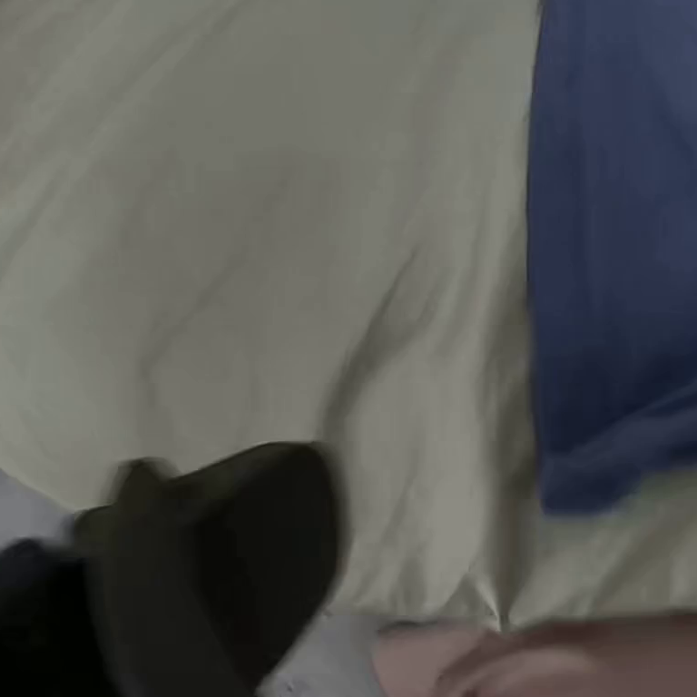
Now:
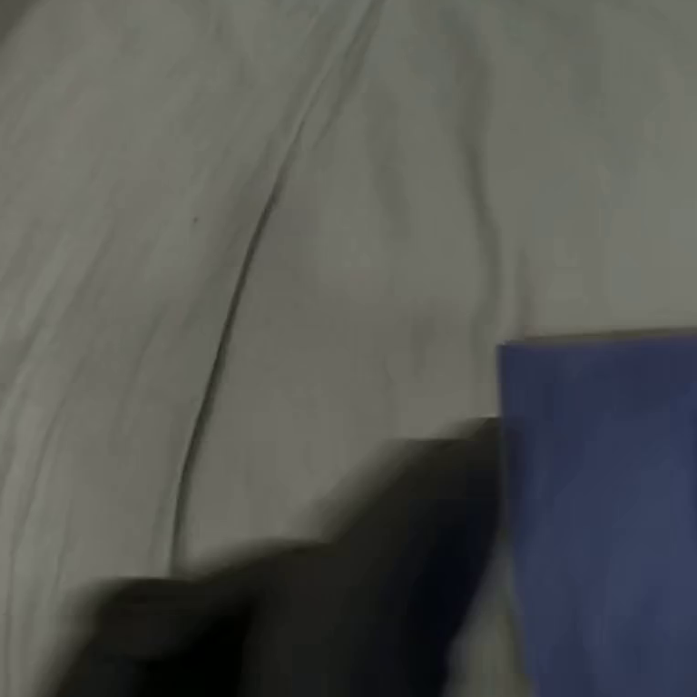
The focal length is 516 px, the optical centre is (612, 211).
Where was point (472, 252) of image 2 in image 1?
out of view
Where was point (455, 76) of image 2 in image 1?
out of view
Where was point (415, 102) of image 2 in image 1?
out of view
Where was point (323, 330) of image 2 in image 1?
out of view
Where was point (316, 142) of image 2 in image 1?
out of view
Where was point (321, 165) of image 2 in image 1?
out of view
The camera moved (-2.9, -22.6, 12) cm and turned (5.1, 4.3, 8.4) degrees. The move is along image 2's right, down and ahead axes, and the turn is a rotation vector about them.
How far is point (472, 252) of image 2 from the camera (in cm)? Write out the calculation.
Same point in image 1: out of view, so can't triangulate
Depth ≈ 20.6 cm
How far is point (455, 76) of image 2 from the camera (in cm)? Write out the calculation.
Same point in image 1: out of view, so can't triangulate
Depth ≈ 26.1 cm
